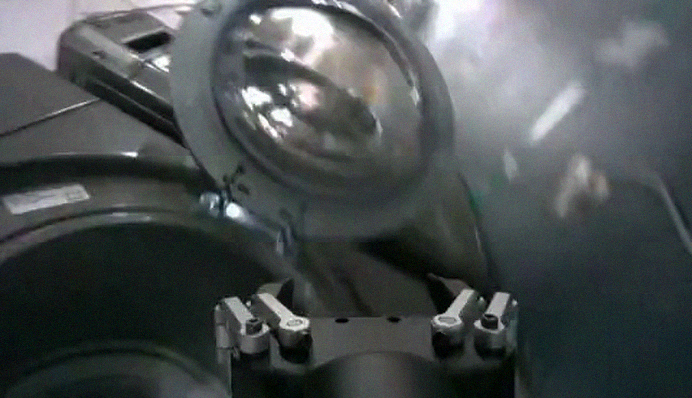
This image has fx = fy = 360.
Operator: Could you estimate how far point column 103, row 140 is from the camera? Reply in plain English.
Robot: Point column 103, row 140 appears at a camera distance of 49.0 cm.
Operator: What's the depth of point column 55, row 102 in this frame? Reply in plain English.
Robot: Point column 55, row 102 sits 49.8 cm from the camera.
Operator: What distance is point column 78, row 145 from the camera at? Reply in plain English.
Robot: The camera is separated from point column 78, row 145 by 46.2 cm.
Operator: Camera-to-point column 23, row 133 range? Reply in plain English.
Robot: The z-distance from the camera to point column 23, row 133 is 43.2 cm.
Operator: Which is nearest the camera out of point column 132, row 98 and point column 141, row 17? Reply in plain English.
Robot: Between point column 132, row 98 and point column 141, row 17, the one closer to the camera is point column 132, row 98.
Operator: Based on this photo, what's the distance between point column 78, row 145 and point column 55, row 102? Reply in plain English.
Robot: The direct distance between point column 78, row 145 and point column 55, row 102 works out to 9.6 cm.
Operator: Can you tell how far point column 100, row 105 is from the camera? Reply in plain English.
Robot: Point column 100, row 105 lies at roughly 53.7 cm from the camera.
